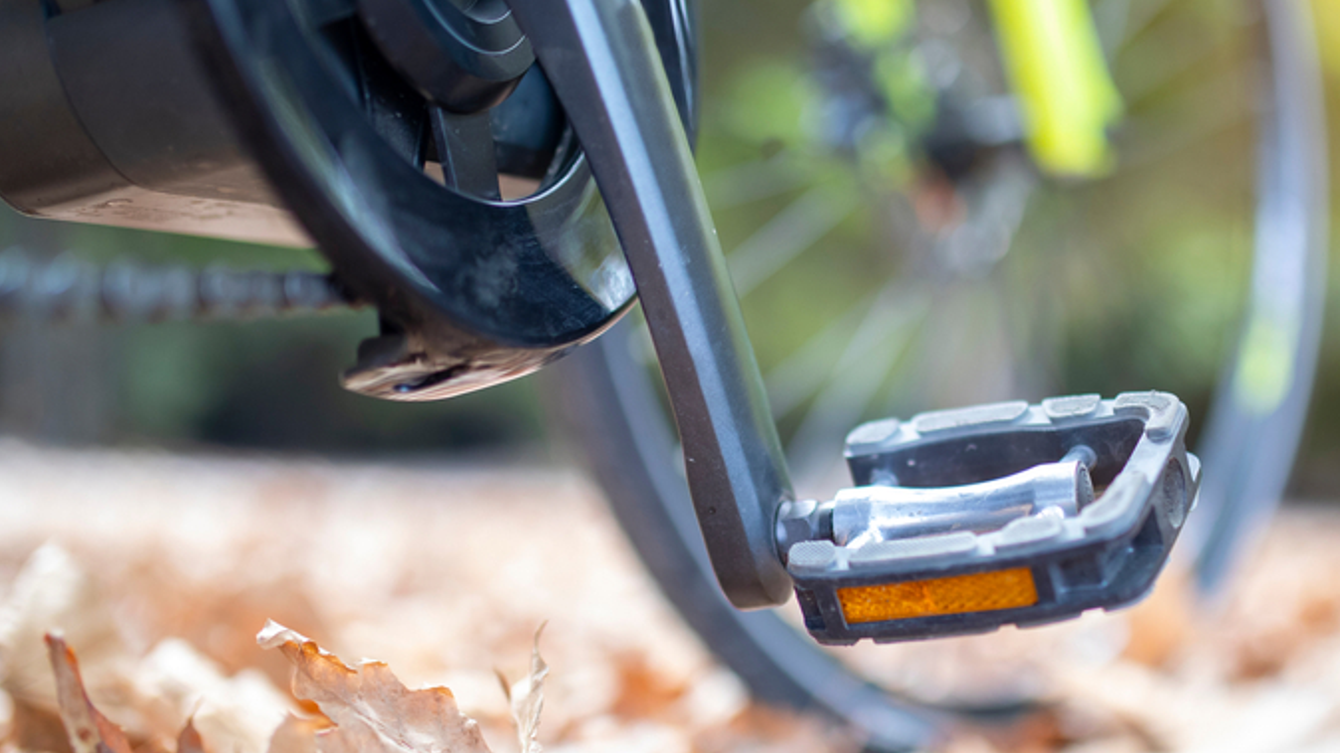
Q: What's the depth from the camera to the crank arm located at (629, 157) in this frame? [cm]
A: 33.6 centimeters.
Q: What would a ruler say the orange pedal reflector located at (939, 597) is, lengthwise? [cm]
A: 4.0 centimeters.
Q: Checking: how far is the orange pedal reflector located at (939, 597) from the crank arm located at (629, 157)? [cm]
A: 11.7 centimeters.
